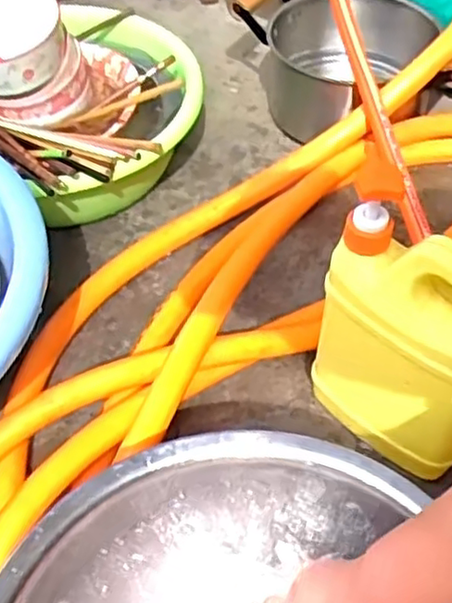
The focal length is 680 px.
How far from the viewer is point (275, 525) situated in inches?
19.90

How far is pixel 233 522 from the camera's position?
0.498m

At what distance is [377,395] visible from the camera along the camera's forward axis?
52.8cm

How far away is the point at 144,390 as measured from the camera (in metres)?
0.577

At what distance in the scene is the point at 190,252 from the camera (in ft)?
2.459

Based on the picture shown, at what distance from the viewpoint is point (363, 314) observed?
0.483 metres

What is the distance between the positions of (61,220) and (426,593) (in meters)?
0.550

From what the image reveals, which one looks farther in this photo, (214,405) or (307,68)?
(307,68)

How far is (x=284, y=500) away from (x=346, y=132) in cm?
43.4

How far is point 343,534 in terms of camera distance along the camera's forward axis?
48.7 cm

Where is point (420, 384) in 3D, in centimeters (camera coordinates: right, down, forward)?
(14.0, 6.0, 48.2)

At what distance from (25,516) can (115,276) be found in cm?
27.2

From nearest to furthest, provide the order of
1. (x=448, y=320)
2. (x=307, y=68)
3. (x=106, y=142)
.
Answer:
1. (x=448, y=320)
2. (x=106, y=142)
3. (x=307, y=68)

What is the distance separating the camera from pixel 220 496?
1.636ft

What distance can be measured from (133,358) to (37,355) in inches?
4.73

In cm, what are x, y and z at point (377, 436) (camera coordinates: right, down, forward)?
(12.8, 11.4, 56.3)

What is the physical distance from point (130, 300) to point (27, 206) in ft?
0.503

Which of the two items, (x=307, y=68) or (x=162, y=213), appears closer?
(x=162, y=213)

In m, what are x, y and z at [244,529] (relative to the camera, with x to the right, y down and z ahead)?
(0.014, 0.172, 0.499)

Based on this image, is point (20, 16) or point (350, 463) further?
point (20, 16)

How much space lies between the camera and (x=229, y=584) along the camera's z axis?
46.9cm

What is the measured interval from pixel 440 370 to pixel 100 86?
0.572 m

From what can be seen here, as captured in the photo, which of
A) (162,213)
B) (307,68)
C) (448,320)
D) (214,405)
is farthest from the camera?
(307,68)
